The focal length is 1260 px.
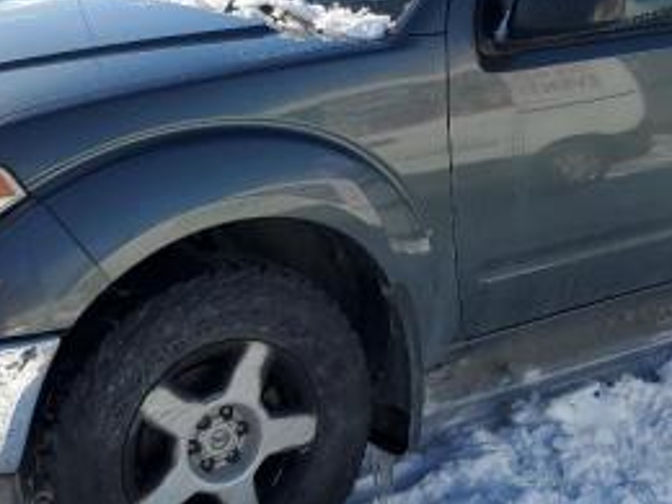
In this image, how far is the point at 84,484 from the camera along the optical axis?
277cm

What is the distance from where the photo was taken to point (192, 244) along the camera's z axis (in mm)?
3020

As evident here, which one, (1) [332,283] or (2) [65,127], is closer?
(2) [65,127]

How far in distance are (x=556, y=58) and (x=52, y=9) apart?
1394mm

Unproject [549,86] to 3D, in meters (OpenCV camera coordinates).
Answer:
(0.57, -0.44, 3.35)

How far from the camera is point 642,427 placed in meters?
3.87

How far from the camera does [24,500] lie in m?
2.86

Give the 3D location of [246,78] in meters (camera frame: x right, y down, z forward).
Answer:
(-0.21, -0.40, 2.95)

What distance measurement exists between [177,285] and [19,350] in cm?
39

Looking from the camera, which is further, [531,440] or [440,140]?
[531,440]

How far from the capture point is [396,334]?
10.7 feet

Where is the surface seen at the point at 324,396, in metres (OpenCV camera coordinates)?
(-0.03, 0.35, 3.09)

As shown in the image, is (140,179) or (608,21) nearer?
(140,179)

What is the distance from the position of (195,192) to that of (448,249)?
2.53 feet

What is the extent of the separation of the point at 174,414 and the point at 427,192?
33.1 inches

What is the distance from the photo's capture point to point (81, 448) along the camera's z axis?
2754mm

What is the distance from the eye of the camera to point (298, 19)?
3258 millimetres

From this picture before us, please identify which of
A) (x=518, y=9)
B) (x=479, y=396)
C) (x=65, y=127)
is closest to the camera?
(x=65, y=127)

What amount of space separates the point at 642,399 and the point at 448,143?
1.32m

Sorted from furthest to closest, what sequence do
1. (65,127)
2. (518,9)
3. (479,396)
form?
(479,396) > (518,9) > (65,127)

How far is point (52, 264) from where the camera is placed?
2637 millimetres

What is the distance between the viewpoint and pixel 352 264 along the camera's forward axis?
3.30 meters

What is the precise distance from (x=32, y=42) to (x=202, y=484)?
1.16 m
